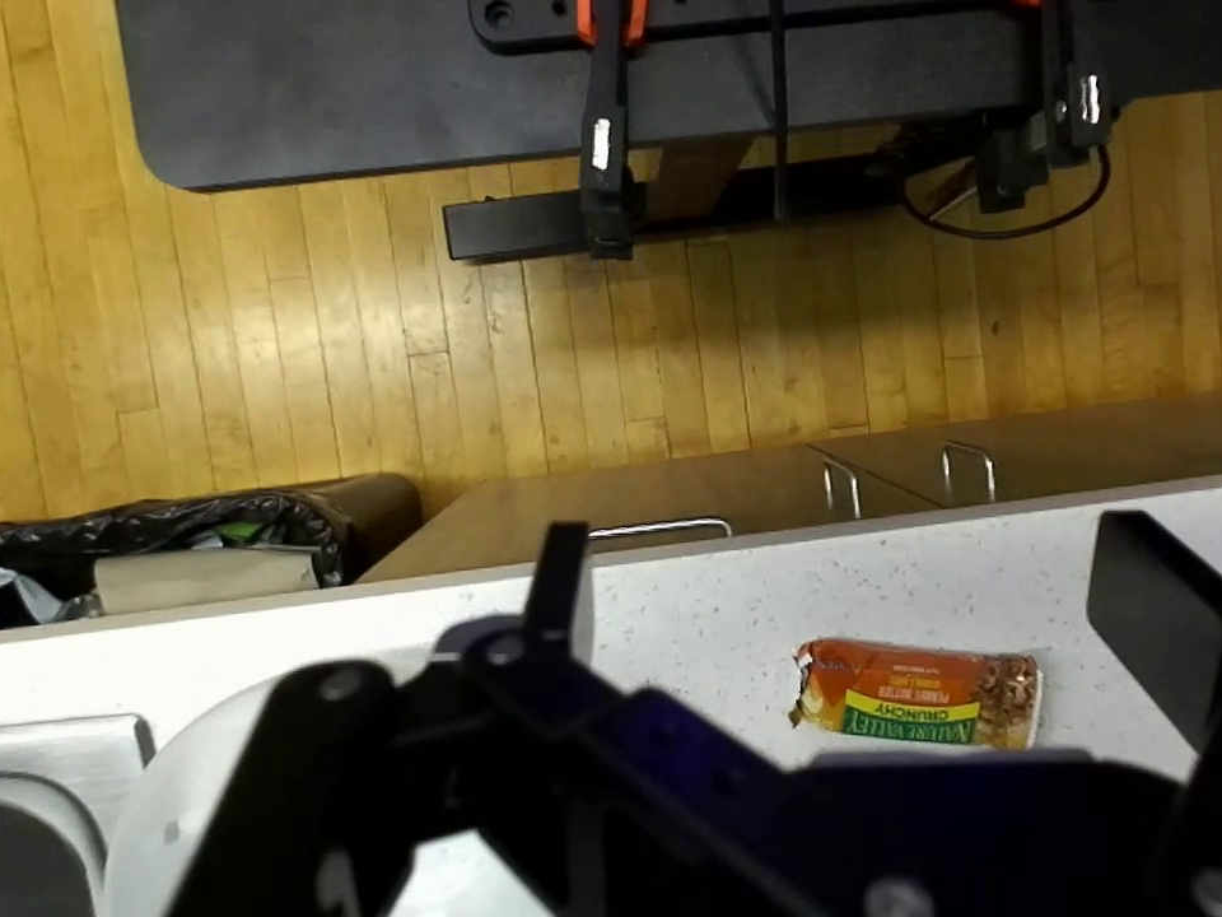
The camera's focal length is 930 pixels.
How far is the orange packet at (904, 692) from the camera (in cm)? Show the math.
Real size: about 12.2 cm
Edges: (801, 684), (1039, 704)
Size in the image = sqrt((1039 - 801)^2 + (704 - 684)^2) = 239 px
Distance = focal length * real size / size in the image = 930 * 12.2 / 239 = 47.5 cm
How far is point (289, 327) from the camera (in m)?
1.279
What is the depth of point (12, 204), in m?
1.244
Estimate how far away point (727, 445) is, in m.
1.335
